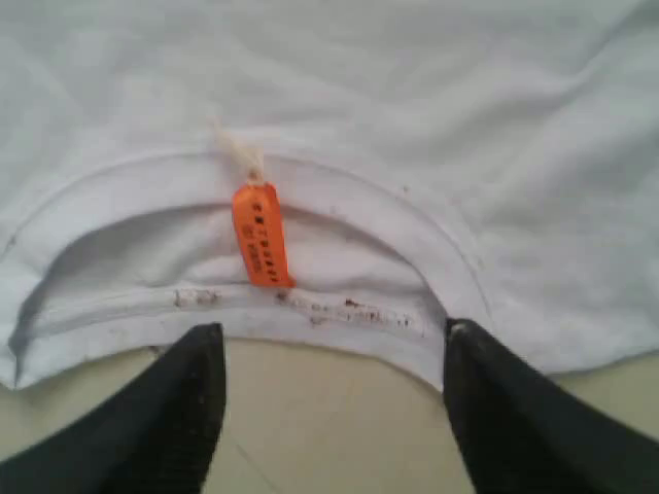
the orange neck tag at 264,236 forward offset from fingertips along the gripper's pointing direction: 0.063 m
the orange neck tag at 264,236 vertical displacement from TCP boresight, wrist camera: Up by 0.006 m
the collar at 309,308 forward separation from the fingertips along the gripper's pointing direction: 0.078 m
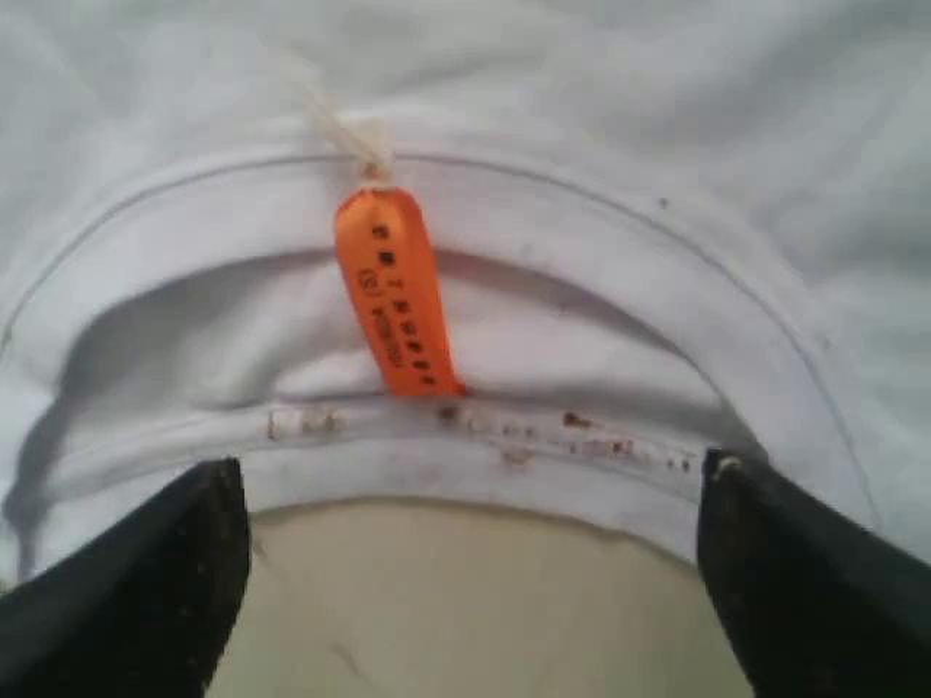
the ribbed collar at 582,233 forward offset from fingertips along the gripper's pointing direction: 0.040 m
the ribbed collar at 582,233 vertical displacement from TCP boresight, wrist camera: Up by 0.037 m
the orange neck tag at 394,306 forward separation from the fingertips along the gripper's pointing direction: 0.028 m
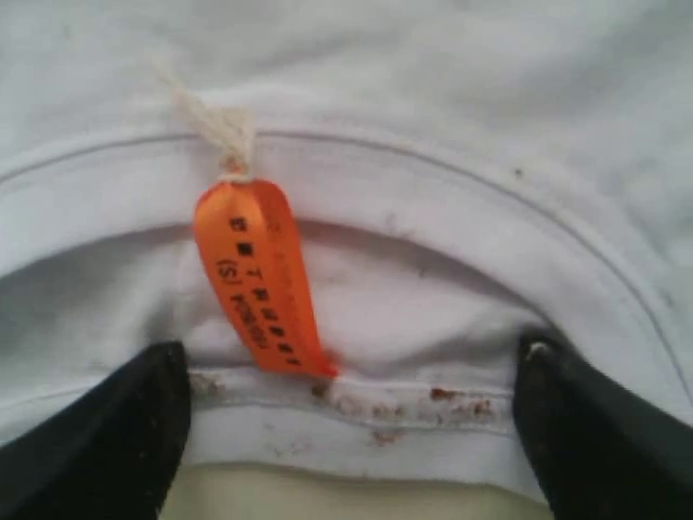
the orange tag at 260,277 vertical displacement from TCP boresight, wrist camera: Up by 0.031 m
